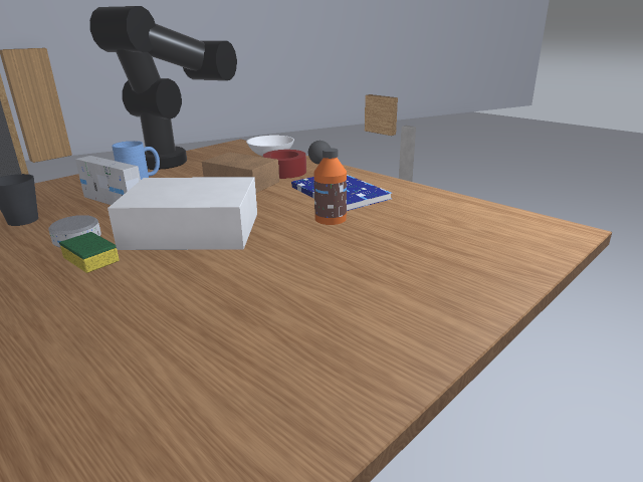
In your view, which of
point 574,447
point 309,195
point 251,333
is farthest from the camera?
point 574,447

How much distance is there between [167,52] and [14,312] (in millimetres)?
811

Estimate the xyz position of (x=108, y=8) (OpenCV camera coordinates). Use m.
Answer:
(-0.518, -0.565, 1.163)

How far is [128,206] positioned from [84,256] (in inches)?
4.53

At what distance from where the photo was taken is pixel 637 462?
1164 mm

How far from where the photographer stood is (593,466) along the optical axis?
1.155 metres

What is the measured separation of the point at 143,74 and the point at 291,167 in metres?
0.451

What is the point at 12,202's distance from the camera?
3.134ft

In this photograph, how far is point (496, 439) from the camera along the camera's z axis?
1.234 m

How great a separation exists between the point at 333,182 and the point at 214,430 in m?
0.550

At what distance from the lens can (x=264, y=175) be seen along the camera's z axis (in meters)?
1.159

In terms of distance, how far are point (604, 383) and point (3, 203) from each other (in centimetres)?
161.7

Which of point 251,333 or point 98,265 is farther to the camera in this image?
point 98,265

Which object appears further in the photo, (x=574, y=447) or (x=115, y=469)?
(x=574, y=447)

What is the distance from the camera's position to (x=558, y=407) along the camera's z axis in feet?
4.367

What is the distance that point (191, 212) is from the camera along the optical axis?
0.836 m

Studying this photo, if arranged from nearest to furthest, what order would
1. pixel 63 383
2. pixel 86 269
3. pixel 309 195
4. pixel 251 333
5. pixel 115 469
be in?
pixel 115 469 → pixel 63 383 → pixel 251 333 → pixel 86 269 → pixel 309 195

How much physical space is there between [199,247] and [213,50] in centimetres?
67.7

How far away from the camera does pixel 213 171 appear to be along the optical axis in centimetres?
118.0

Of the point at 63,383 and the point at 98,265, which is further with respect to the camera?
the point at 98,265

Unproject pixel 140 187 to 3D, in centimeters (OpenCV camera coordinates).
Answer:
(-35.5, -10.5, 93.7)

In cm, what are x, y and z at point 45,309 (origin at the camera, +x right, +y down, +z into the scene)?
(-40.0, 10.0, 69.5)

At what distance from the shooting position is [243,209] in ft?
2.841
